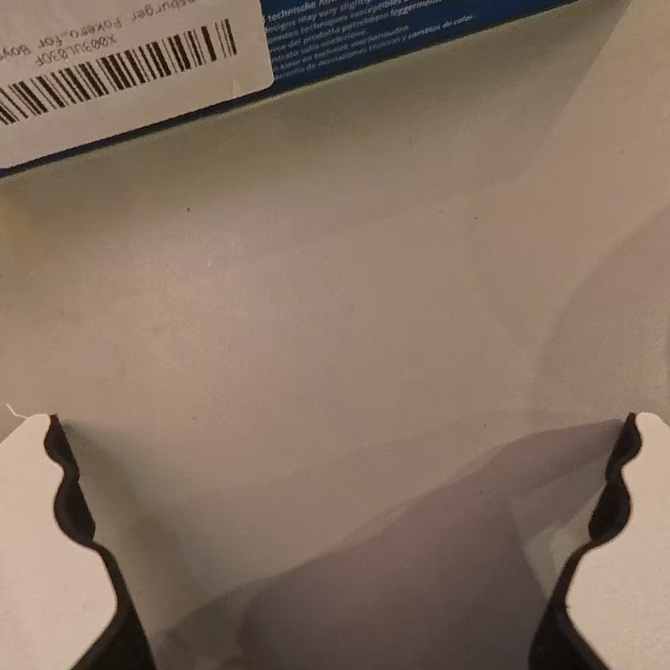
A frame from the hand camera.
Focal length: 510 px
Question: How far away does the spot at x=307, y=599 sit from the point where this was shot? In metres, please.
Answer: Depth: 0.119 metres.

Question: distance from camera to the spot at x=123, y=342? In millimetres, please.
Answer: It's 137 millimetres away.

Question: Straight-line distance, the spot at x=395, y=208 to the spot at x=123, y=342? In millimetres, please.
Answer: Just about 82 millimetres.

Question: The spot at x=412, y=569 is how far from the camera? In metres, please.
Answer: 0.120 metres or so.

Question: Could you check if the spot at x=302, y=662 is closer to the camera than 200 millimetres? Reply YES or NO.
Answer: YES.

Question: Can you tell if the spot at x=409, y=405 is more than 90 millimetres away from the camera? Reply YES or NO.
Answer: YES.

